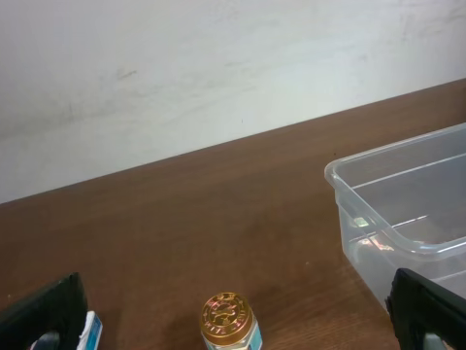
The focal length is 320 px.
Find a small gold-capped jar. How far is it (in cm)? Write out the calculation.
Location: (230, 329)
Opposite edges: (200, 321), (256, 321)
Apparent size = 256 - 200 = 56 px
Physical size ≈ 4.1 cm
Distance = focal length · physical size / apparent size = 320 · 4.1 / 56 = 23.4 cm
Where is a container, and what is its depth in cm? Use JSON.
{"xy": [444, 193], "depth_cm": 33.8}
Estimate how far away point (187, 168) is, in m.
0.565
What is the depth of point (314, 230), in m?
0.363
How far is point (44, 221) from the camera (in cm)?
49.8
